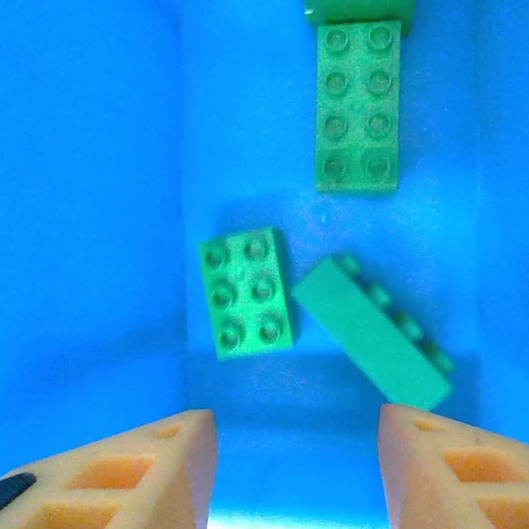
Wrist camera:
(1) From the camera's view, which side of the green lego seen at [406, 364] should I push, right or left, to slide it away from the green brick seen at [246, 292]?
Solution: Left.
(2) To put the green lego seen at [406, 364] dead centre, is aiming the camera a bit more to the right the correct fix?
Solution: Yes.
